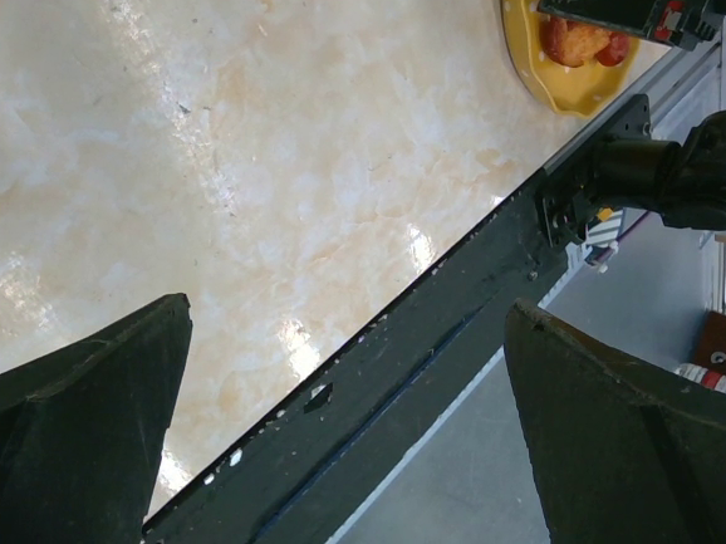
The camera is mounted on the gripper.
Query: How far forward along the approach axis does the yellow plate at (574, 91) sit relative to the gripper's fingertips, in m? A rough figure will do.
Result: 0.30 m.
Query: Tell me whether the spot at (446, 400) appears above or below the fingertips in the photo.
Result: Below.
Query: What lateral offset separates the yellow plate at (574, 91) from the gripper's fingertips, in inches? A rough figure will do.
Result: Right: 8 in.
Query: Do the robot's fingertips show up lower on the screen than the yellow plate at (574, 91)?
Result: Yes.
